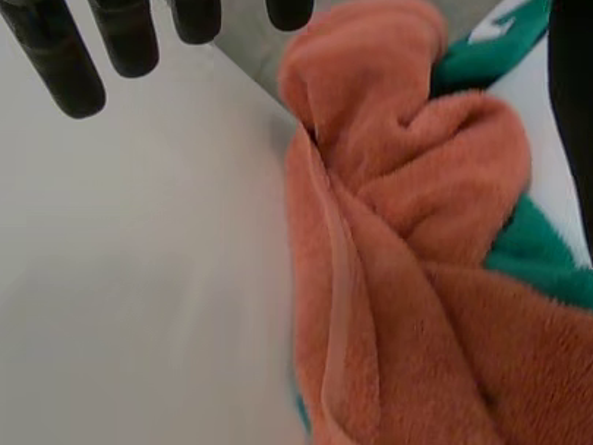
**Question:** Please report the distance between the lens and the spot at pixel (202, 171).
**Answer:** Roughly 351 millimetres from the viewpoint.

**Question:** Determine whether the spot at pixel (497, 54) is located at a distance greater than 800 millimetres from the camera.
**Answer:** no

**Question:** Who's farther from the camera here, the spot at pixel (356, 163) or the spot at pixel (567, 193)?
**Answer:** The spot at pixel (356, 163) sits farther back.

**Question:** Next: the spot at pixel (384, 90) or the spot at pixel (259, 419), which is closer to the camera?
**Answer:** The spot at pixel (259, 419) is closer.

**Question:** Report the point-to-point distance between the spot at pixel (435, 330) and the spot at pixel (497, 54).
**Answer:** 281 millimetres or so.

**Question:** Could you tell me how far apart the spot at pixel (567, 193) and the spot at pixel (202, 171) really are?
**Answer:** About 203 millimetres.

